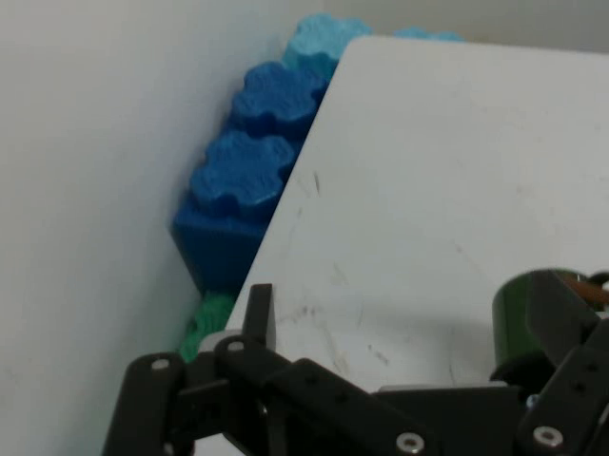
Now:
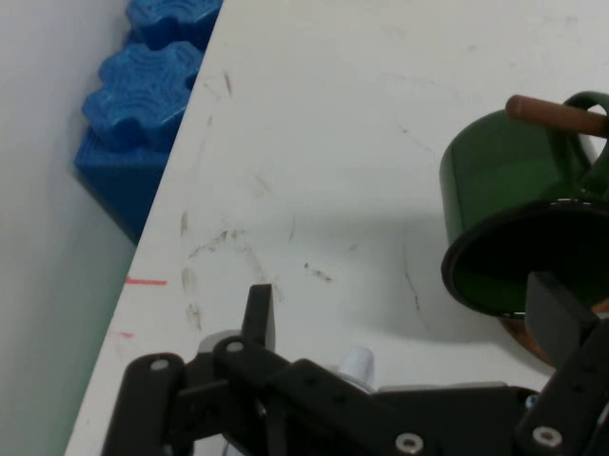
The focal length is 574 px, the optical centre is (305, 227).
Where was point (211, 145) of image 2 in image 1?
[299, 233]
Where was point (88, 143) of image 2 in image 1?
[186, 207]
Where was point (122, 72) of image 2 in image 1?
[225, 154]
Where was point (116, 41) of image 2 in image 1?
[218, 121]
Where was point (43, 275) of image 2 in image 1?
[133, 312]
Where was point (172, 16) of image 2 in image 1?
[271, 112]
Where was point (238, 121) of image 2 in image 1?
[323, 216]
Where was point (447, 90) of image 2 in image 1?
[496, 221]
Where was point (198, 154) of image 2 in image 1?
[288, 238]
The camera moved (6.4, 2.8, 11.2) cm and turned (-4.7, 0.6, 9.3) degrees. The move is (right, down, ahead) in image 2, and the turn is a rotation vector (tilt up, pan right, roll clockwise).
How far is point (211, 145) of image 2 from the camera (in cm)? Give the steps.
Match in image 1: (299, 233)
Lens distortion: small
Corrected for the turn = (299, 233) rotated by (4.7, -0.6, -9.3) degrees = (290, 187)
Disparity in x = 290 - 211 = 79 px
Pixels from centre = 290 - 305 = -15 px
Depth = (focal length × move right - pixels from centre × move ahead) / disparity = (574 × 6.4 - (-15) × 11.2) / 79 = (3673.6 - (-168)) / 79 = 3841.6 / 79 = 48.6 cm
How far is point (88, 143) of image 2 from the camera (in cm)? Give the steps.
Match in image 1: (186, 207)
Lens distortion: small
Corrected for the turn = (186, 207) rotated by (4.7, -0.6, -9.3) degrees = (174, 180)
Disparity in x = 174 - 88 = 86 px
Pixels from centre = 174 - 305 = -131 px
Depth = (focal length × move right - pixels from centre × move ahead) / disparity = (574 × 6.4 - (-131) × 11.2) / 86 = (3673.6 - (-1467.2)) / 86 = 5140.8 / 86 = 59.8 cm
